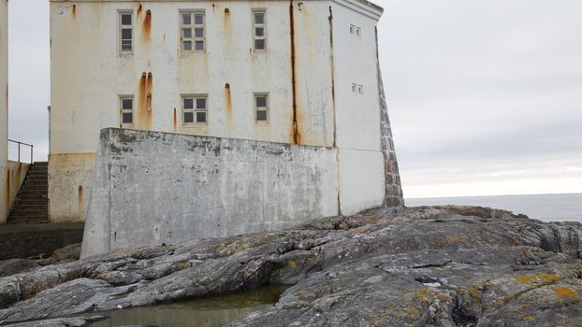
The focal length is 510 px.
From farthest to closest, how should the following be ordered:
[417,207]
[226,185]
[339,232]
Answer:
[417,207] → [226,185] → [339,232]

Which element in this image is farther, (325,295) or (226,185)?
(226,185)

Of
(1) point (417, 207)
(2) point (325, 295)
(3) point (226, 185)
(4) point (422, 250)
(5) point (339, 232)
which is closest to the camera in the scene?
(2) point (325, 295)

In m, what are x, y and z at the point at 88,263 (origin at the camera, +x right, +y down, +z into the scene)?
(-4.05, 1.99, 10.20)

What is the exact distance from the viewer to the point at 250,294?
8500mm

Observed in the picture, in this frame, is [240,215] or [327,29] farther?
[327,29]

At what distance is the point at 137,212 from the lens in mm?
12609

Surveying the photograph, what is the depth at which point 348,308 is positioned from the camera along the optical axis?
19.0 ft

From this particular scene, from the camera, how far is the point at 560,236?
388 inches

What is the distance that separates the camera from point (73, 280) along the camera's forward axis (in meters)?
9.11

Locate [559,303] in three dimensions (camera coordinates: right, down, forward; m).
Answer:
(2.79, 1.45, 5.30)

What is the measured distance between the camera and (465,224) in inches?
382

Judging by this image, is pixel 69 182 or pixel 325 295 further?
pixel 69 182

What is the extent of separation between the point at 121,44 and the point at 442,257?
15.2 meters

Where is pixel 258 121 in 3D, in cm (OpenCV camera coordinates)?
(-121, -155, 1903)

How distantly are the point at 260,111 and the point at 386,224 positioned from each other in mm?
9815

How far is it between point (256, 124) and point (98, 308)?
11762 millimetres

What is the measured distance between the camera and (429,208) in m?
16.5

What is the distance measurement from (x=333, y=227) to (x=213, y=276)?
554 cm

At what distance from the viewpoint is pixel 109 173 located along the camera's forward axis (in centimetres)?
1227

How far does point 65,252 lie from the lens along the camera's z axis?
13766 mm

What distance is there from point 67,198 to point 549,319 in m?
16.2

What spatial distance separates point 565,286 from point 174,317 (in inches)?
202
